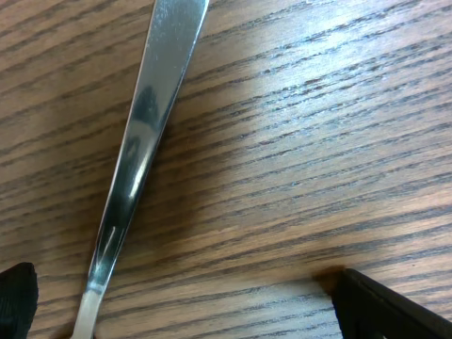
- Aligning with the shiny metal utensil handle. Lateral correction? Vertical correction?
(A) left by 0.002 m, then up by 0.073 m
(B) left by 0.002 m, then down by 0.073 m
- (A)
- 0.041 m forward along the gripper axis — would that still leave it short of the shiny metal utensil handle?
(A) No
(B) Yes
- (A)
